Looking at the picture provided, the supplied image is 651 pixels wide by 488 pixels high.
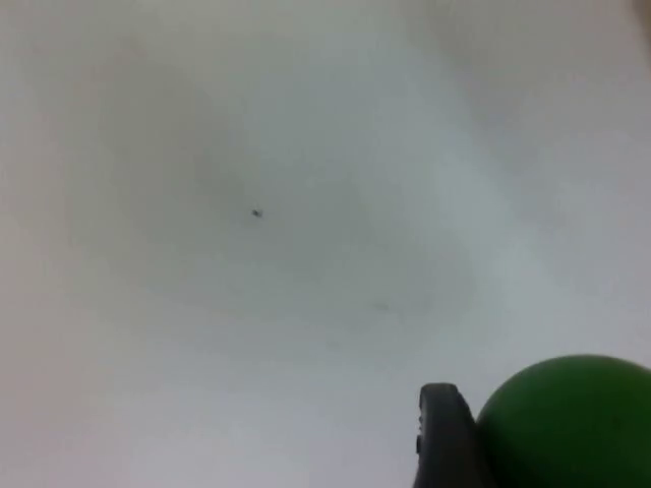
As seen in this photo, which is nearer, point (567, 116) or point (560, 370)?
point (560, 370)

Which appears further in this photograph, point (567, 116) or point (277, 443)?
point (277, 443)

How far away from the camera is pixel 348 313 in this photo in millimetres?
246

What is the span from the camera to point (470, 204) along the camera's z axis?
0.238 metres

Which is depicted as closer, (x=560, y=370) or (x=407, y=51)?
(x=560, y=370)

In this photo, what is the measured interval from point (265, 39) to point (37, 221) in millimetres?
110

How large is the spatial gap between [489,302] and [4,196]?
0.190 meters

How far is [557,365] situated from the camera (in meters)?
0.108

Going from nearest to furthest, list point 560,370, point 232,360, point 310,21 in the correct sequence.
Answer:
point 560,370 → point 310,21 → point 232,360

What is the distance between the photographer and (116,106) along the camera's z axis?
23.0 centimetres

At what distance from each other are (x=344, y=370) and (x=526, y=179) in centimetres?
10.2

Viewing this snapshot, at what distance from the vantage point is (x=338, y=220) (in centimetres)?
23.9

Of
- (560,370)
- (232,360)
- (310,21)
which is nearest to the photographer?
(560,370)

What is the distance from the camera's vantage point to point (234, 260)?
0.794ft

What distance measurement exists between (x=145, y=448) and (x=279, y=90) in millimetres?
153

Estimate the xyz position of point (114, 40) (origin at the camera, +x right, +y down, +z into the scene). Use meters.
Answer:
(-0.077, -0.077, 0.225)

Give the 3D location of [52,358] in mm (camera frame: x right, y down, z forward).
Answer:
(-110, 41, 249)

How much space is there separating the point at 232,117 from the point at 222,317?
77 mm

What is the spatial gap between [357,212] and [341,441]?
0.094m

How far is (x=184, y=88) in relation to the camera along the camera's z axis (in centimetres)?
22.9

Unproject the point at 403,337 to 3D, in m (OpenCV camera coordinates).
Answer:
(0.029, 0.033, 0.248)

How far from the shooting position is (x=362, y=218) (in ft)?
0.783

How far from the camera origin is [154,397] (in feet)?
0.828
